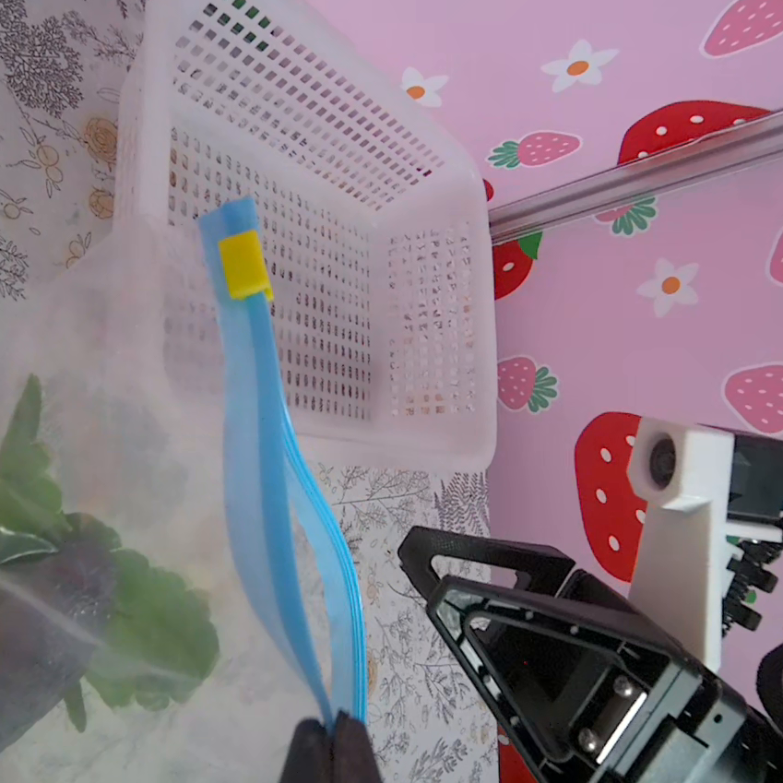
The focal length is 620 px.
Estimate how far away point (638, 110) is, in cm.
62.8
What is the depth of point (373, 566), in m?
0.56
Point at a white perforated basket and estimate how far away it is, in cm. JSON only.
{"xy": [256, 110], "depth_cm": 45.6}
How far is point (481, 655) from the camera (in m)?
0.22
